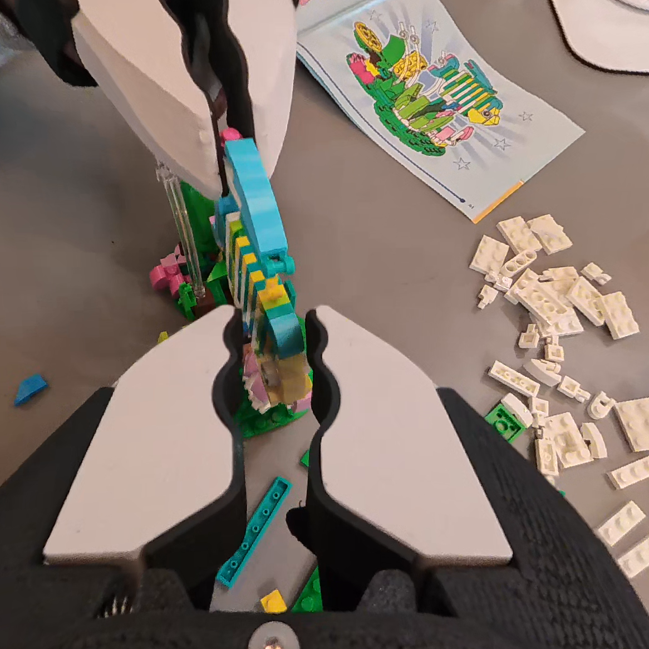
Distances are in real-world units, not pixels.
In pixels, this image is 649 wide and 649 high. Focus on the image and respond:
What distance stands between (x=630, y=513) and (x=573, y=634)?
19.4 centimetres

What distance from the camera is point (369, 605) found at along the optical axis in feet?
0.186

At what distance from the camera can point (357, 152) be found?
0.977ft

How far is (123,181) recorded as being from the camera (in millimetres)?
259

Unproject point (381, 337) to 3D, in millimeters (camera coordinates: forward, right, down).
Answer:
(240, 28, 8)

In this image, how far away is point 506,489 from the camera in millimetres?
76

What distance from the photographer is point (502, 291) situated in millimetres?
264

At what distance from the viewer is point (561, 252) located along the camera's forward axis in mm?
285

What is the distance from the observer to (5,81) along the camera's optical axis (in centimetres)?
28.1

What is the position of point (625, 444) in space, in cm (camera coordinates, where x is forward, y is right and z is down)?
(23.5, 14.4, 6.0)

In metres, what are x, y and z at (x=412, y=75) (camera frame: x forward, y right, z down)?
(0.330, 0.058, -0.173)

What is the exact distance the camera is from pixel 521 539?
0.223 ft

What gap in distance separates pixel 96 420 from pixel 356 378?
0.177ft

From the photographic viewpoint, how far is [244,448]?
0.664 ft
